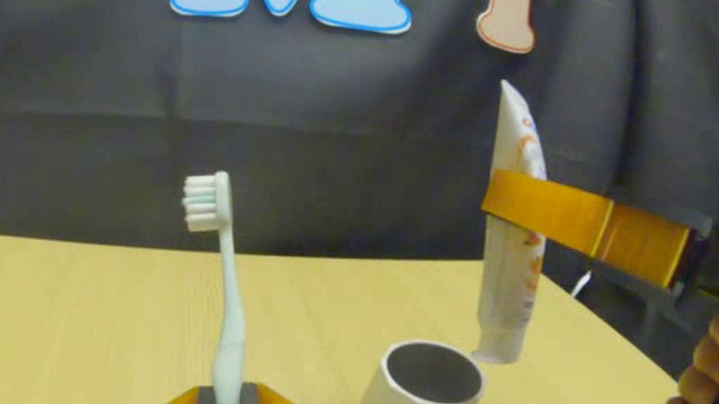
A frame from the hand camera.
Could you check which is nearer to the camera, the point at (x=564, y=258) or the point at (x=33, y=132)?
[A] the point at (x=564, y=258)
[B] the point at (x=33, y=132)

B

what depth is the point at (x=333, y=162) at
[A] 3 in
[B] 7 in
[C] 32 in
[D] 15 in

C

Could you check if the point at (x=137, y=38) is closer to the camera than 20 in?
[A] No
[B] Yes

A

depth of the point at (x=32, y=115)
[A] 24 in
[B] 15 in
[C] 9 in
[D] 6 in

A

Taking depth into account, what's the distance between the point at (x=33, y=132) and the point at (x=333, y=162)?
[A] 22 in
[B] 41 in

A

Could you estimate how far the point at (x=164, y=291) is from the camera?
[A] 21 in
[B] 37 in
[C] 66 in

A

